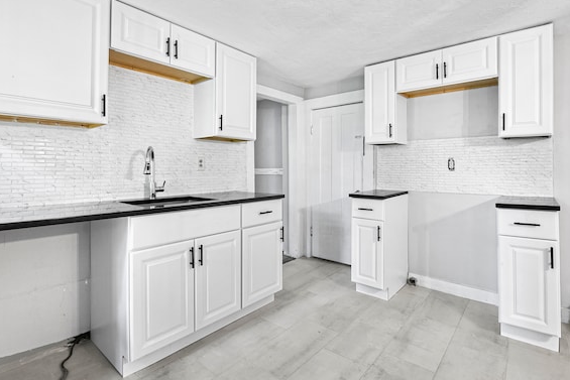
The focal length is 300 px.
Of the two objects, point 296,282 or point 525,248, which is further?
point 296,282

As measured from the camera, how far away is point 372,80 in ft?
10.3

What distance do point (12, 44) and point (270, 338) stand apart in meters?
2.35

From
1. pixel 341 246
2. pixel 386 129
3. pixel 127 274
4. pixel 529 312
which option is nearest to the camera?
pixel 127 274

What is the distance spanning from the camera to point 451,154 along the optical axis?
2.96 metres

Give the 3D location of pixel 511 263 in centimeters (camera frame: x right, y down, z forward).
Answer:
(161, 52, 216)

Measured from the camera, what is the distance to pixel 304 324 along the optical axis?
2.40 m

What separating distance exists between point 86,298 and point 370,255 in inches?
91.2

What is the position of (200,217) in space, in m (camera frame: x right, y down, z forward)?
(-0.58, 0.19, 2.09)

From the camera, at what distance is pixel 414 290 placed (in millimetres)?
3076

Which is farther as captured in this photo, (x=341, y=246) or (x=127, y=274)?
(x=341, y=246)

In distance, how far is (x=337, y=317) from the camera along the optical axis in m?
2.52

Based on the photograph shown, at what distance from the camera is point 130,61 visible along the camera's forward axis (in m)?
2.20

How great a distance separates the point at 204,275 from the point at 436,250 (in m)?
2.32

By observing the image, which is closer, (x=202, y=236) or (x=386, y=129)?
(x=202, y=236)

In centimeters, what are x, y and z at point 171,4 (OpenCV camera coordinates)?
(-77, -126, 203)

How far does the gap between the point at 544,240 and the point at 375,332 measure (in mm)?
1312

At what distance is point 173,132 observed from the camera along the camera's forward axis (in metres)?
2.60

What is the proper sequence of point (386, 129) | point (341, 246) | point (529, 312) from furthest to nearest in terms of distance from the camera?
point (341, 246), point (386, 129), point (529, 312)

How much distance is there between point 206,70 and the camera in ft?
8.18

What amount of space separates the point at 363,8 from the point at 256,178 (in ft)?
9.47

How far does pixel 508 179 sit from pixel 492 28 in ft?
4.16

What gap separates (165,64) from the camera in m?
2.23
